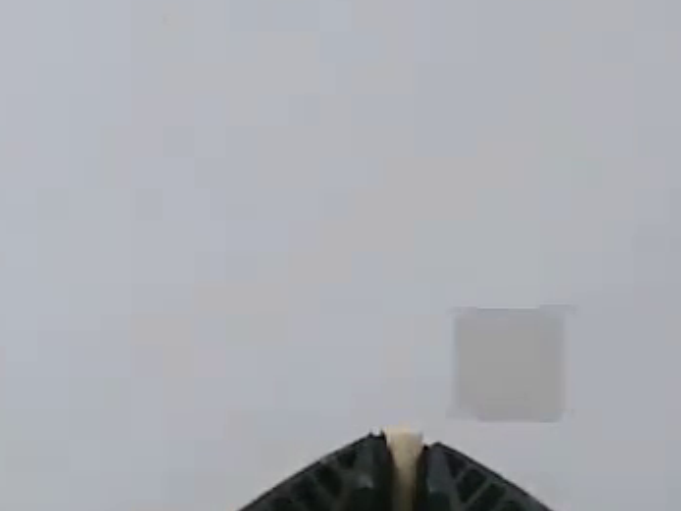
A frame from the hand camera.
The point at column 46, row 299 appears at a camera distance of 493 mm.
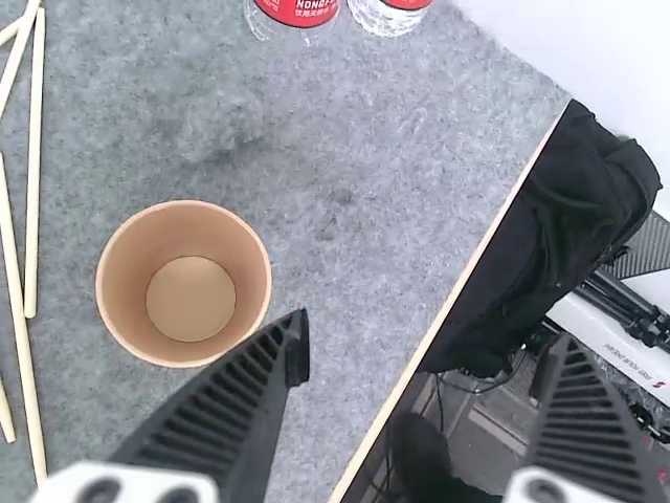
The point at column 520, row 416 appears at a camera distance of 1140 mm.
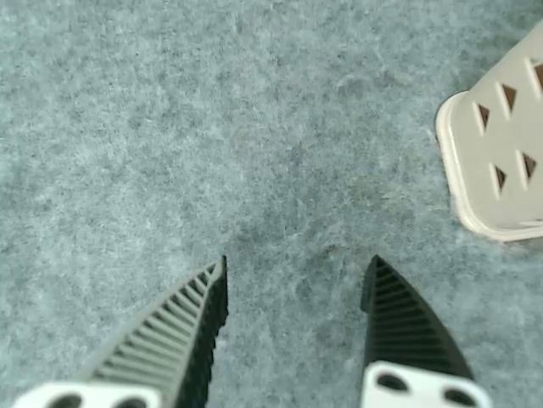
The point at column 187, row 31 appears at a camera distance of 177 mm.
